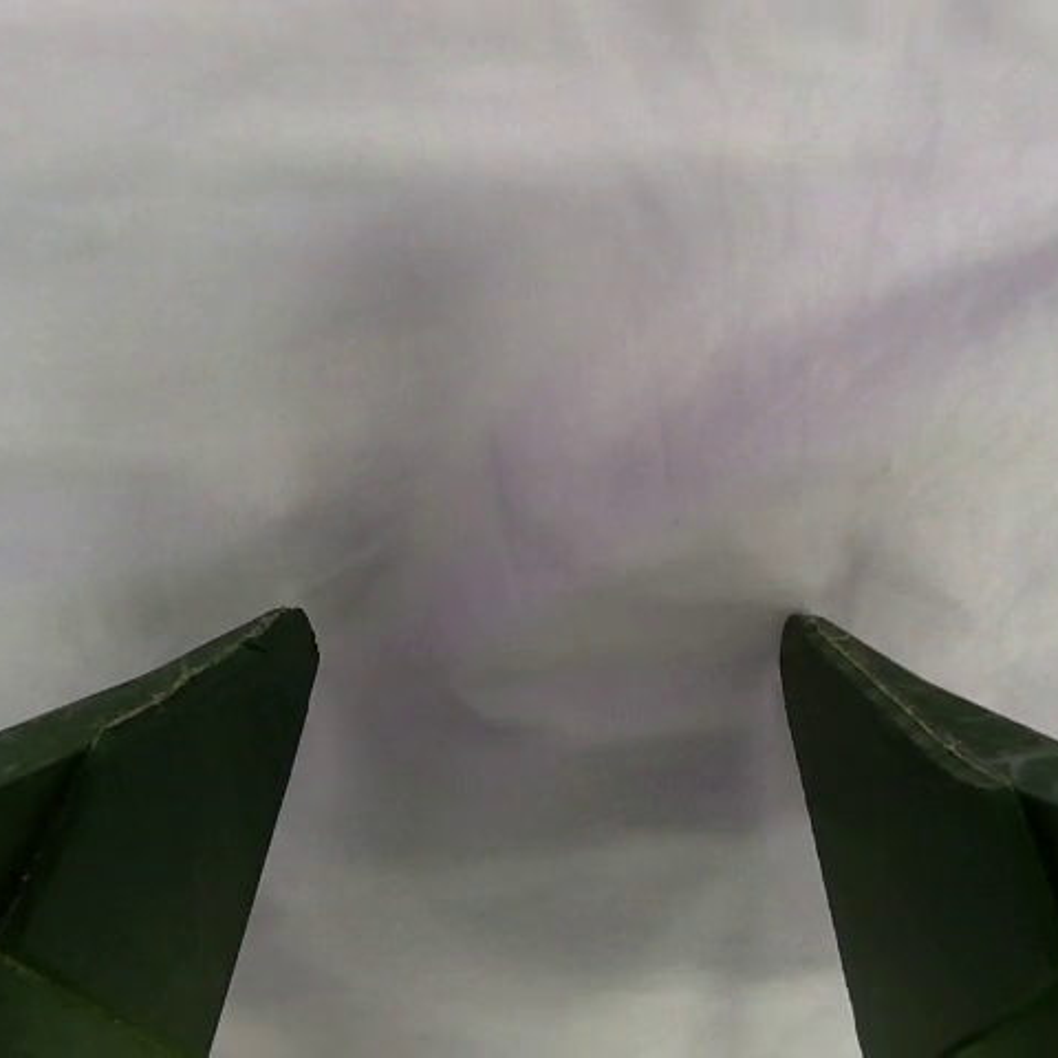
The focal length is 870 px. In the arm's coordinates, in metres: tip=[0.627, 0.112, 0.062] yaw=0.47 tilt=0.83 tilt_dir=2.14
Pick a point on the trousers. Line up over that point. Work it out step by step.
Trousers: pixel (591, 331)
Where the gripper would land: (547, 630)
Gap right in the picture: about 0.008 m
Gap up in the picture: about 0.052 m
Picture right, in the arm's axes = (cos(yaw), sin(yaw)) = (cos(0.47), sin(0.47)) = (0.892, 0.453)
Picture up, in the arm's axes = (-sin(yaw), cos(yaw)) = (-0.453, 0.892)
Move = gap right * picture right + gap up * picture up = 0.008 * (0.892, 0.453) + 0.052 * (-0.453, 0.892) = (-0.016, 0.050) m
Goal = tip + move = (0.627, 0.112) + (-0.016, 0.050) = (0.611, 0.162) m
Distance to move = sqrt((-0.016)^2 + 0.050^2) = 0.052 m
Lined up before moving (within 0.02 m)? 0.052 >= 0.02, so no
